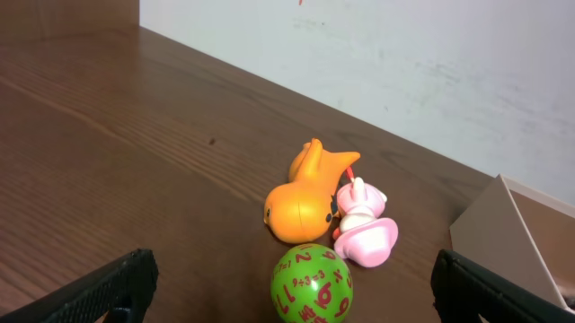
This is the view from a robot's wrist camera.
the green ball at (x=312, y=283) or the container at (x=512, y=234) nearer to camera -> The green ball
